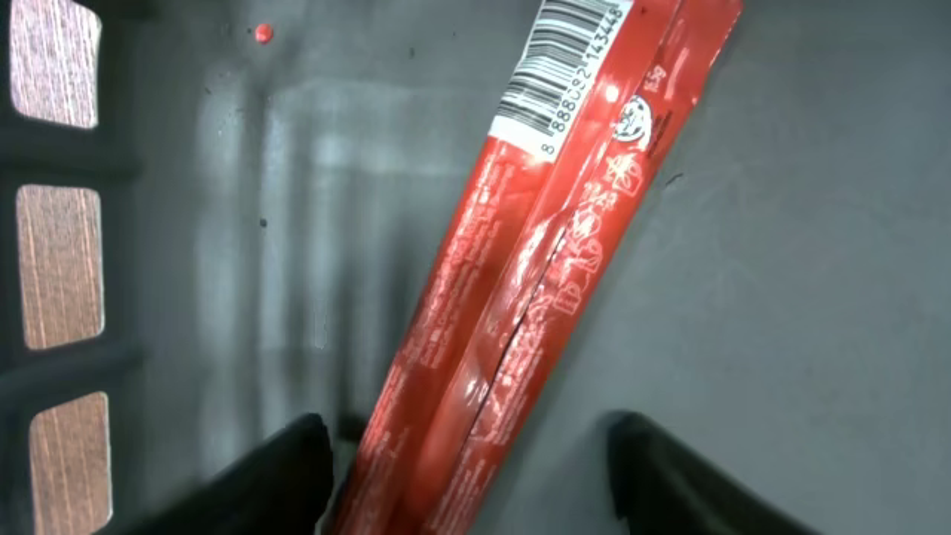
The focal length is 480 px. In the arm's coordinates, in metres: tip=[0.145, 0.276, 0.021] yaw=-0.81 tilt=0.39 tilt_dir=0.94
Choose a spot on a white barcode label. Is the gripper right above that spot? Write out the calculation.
White barcode label: pixel (575, 28)
Spot straight below the gripper: (472, 439)
Error right in the image: about 0.017 m
Error up in the image: about 0.075 m
Image right, in the arm's axes = (cos(yaw), sin(yaw)) = (cos(-0.81), sin(-0.81)) = (0.689, -0.724)
Image up, in the arm's axes = (-sin(yaw), cos(yaw)) = (0.724, 0.689)
Move = error right * image right + error up * image up = 0.017 * (0.689, -0.724) + 0.075 * (0.724, 0.689) = (0.066, 0.039) m
New position = tip + move = (0.145, 0.276) + (0.066, 0.039) = (0.211, 0.315) m
Length of the move = sqrt(0.066^2 + 0.039^2) = 0.077 m
Lined up (within 0.02 m)? 0.077 >= 0.02, so no
